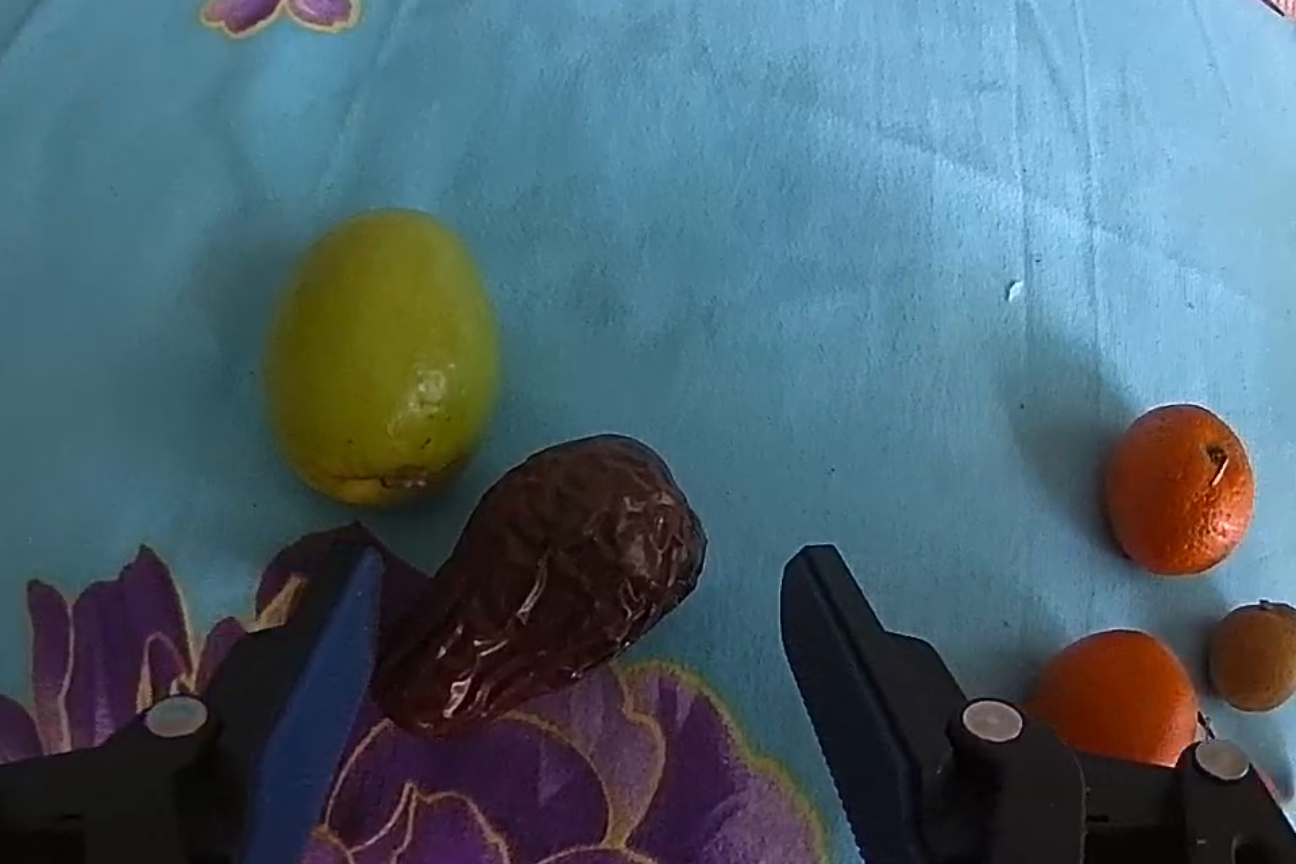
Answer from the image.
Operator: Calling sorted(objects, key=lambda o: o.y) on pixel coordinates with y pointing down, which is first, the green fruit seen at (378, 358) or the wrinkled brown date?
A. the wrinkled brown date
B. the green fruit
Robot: B
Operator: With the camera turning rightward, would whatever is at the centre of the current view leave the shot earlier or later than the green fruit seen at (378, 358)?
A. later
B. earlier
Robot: A
